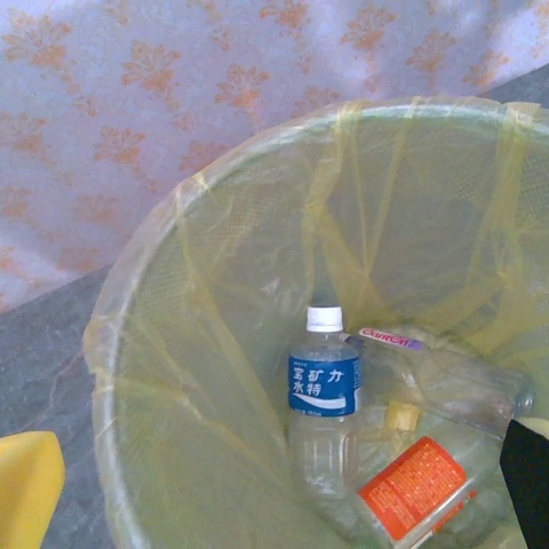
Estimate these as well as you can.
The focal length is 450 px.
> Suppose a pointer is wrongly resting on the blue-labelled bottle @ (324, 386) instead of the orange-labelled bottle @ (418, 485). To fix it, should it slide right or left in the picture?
right
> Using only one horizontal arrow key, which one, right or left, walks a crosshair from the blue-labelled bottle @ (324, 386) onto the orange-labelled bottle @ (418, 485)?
right
